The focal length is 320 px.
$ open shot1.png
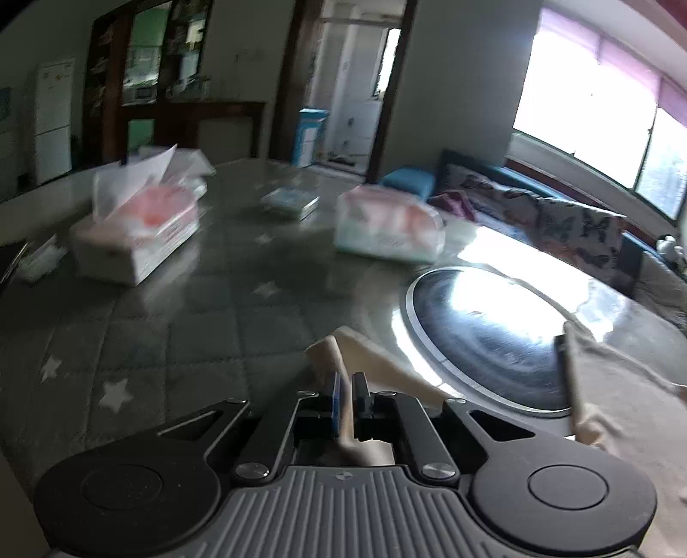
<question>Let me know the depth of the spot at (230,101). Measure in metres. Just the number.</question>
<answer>1.82</answer>
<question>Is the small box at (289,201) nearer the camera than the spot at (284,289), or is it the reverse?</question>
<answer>spot at (284,289)</answer>
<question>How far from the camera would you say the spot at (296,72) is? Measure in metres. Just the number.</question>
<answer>1.90</answer>
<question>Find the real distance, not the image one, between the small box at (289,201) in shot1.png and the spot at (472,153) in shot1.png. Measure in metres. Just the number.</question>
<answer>1.81</answer>
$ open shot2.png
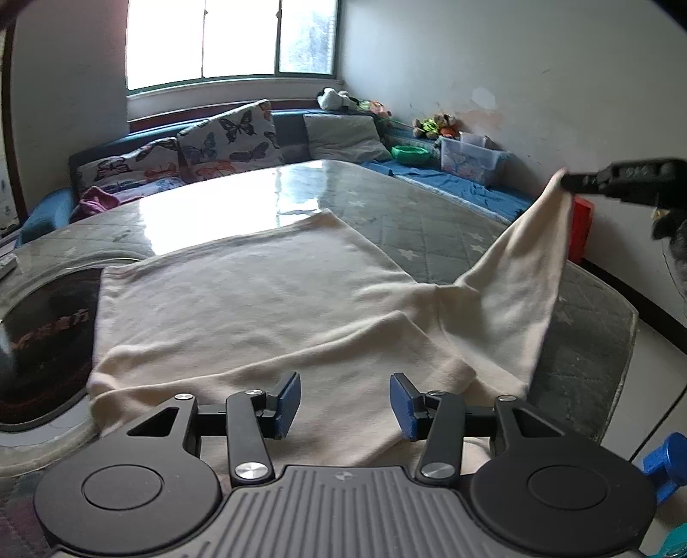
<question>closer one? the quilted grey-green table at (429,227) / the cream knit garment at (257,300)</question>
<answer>cream knit garment</answer>
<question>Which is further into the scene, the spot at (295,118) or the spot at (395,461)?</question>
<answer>spot at (295,118)</answer>
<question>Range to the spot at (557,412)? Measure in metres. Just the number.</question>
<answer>0.18</answer>
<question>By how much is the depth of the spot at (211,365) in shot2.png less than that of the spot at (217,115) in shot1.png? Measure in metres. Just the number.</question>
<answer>1.60</answer>
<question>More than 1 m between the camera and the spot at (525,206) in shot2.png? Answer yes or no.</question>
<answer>yes</answer>
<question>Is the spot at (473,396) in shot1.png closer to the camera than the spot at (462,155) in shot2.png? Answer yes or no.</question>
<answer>yes</answer>
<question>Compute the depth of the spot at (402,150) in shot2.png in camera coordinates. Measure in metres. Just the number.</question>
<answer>2.04</answer>
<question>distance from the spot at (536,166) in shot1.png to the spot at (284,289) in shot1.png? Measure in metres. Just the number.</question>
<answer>2.68</answer>
